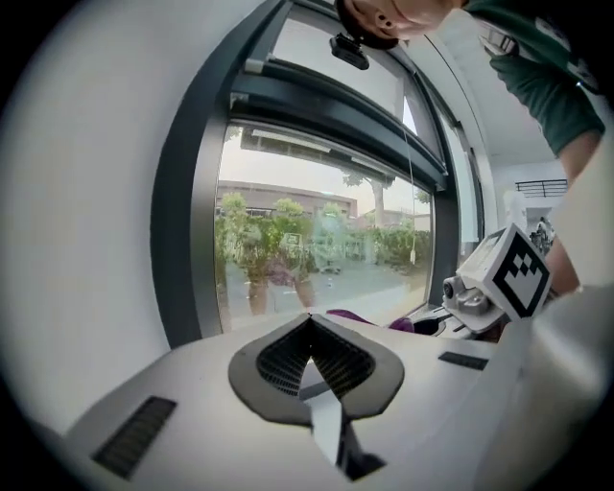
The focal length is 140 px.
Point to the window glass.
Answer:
(316, 240)

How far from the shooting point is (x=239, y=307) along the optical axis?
25.4 centimetres

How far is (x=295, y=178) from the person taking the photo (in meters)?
0.286

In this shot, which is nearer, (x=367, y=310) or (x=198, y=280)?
(x=198, y=280)

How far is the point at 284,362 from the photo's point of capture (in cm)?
7.3

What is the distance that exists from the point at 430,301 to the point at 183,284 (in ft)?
2.925

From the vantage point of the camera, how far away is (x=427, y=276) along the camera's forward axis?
588 mm

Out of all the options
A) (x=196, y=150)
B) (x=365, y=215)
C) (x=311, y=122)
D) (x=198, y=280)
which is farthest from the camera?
(x=365, y=215)

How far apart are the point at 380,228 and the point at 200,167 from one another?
44.4 cm

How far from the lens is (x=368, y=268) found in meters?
0.411

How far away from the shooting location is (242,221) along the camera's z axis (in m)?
0.249

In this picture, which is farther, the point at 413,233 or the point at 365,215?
the point at 413,233

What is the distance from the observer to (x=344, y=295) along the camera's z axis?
0.378 m

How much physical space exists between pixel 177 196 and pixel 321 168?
28.6cm

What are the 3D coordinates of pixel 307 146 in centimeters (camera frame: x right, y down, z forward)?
(-0.2, -21.7, 28.6)

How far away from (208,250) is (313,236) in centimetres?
20.5

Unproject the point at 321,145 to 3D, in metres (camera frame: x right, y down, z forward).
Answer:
(0.031, -0.228, 0.295)

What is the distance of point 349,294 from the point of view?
0.386m
